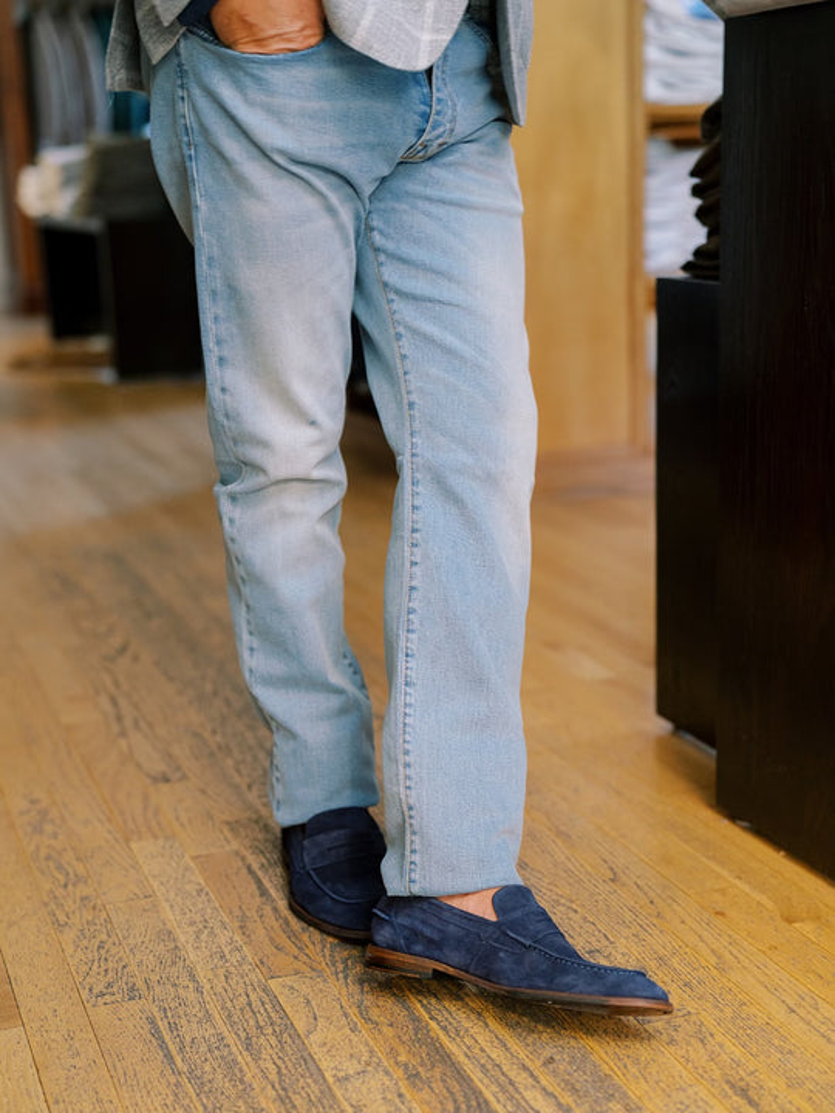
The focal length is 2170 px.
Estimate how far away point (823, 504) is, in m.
2.370
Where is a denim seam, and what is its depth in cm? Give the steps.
Position in the image: (407, 580)
Endpoints: (370, 214), (412, 891)
Apparent size = sqrt((412 - 370)^2 + (891 - 214)^2) = 678 px
Actual size ≈ 67.9 cm
Depth = focal length * actual size / apparent size = 2170 * 67.9 / 678 = 217.3 cm
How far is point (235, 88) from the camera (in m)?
2.093
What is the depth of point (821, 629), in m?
2.395
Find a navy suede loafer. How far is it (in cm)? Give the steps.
Position in the image: (503, 954)
Endpoints: (376, 920), (667, 997)
Apparent size = sqrt((667 - 376)^2 + (997 - 920)^2) = 301 px
Actual size ≈ 30.1 cm
Depth = focal length * actual size / apparent size = 2170 * 30.1 / 301 = 217.0 cm
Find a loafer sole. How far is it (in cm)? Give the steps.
Position in the image: (511, 991)
Endpoints: (365, 957), (671, 1010)
Apparent size = sqrt((671 - 365)^2 + (1010 - 957)^2) = 311 px
Actual size ≈ 31.4 cm
Depth = focal length * actual size / apparent size = 2170 * 31.4 / 311 = 219.1 cm
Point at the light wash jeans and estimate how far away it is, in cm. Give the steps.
Position in the image: (443, 390)
Endpoints: (325, 37), (430, 891)
Apparent size = sqrt((430 - 325)^2 + (891 - 37)^2) = 860 px
Actual size ≈ 86.2 cm
Depth = focal length * actual size / apparent size = 2170 * 86.2 / 860 = 217.5 cm
